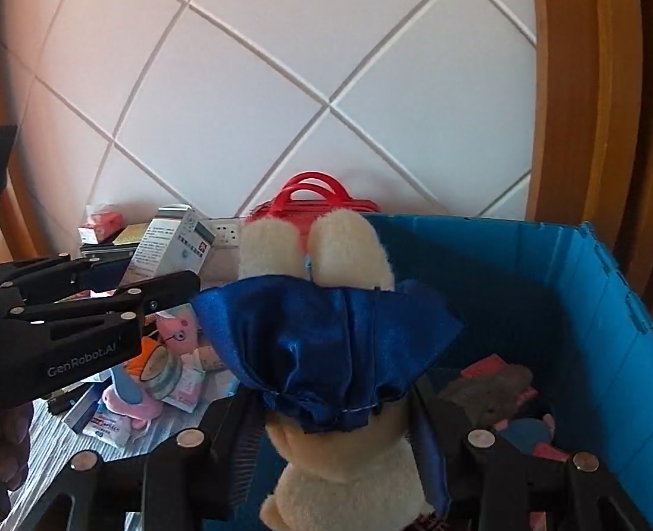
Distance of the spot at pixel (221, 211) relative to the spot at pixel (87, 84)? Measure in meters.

Best guess: 0.556 meters.

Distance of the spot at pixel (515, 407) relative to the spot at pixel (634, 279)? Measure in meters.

Best guess: 0.516 meters.

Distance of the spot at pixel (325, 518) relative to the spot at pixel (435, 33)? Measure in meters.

Best guess: 0.792 meters.

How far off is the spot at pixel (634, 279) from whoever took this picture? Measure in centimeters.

Depth: 64.0 centimeters.

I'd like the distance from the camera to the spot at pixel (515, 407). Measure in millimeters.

The spot at pixel (515, 407) sits about 458 millimeters away.

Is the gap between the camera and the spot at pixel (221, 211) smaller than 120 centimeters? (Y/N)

Y

